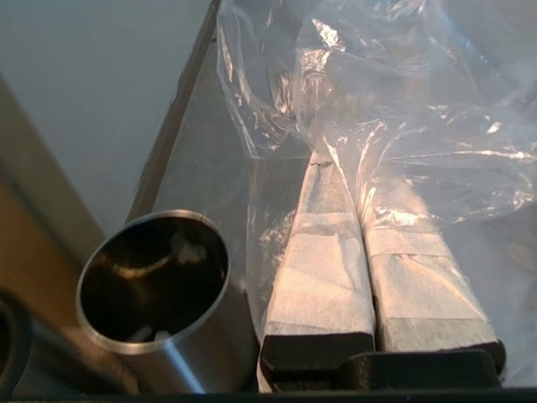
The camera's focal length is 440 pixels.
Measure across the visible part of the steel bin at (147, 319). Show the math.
True size ≈ 16.8 cm
Edge pixels: (93, 340), (233, 287)
Size in the image = sqrt((233 - 93)^2 + (340 - 287)^2) = 150 px
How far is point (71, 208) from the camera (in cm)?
63.4
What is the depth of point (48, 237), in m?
0.61
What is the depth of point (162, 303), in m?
0.70
